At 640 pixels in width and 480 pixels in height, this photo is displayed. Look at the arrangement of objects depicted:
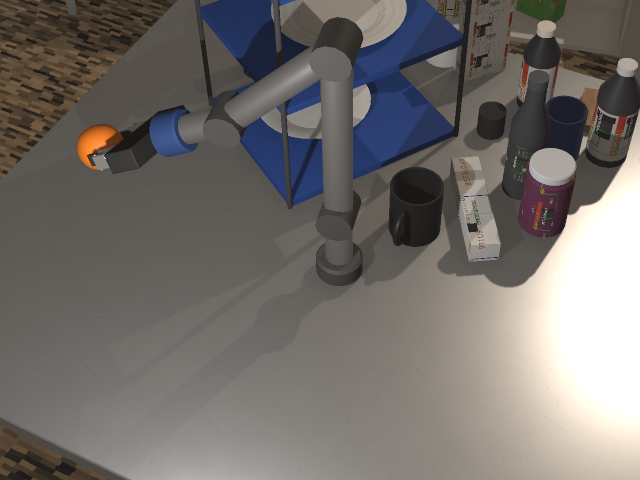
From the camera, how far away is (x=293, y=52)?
1.62 metres

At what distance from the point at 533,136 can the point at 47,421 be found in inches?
32.11

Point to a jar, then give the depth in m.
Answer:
(547,192), 1.553 m

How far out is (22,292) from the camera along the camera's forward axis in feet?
5.21

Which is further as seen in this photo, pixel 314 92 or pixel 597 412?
pixel 314 92

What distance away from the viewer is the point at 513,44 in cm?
310.1

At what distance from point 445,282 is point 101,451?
21.90 inches

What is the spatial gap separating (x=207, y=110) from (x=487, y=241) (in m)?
0.47

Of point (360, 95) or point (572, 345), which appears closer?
point (572, 345)

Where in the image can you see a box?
[474,209]

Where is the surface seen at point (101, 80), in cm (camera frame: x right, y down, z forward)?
(-39.6, -28.9, 190.8)

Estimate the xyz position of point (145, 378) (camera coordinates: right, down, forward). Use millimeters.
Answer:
(-246, 195, 1482)

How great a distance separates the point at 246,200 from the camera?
1.70m

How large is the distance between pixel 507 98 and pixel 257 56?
1.595 feet

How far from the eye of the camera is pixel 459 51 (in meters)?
1.86

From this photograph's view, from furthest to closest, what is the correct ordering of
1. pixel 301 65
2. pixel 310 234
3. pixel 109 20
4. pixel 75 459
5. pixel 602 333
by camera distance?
pixel 109 20, pixel 310 234, pixel 602 333, pixel 75 459, pixel 301 65

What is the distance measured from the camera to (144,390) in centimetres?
146.9

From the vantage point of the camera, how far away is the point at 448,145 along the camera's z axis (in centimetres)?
177.5

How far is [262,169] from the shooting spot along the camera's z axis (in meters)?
1.74
